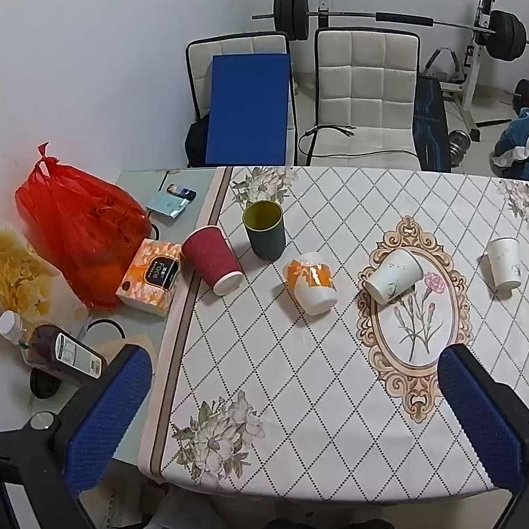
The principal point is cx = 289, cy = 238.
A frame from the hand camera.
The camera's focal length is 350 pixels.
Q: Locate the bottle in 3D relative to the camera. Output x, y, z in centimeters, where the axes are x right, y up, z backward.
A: (-35.9, -16.9, -42.4)
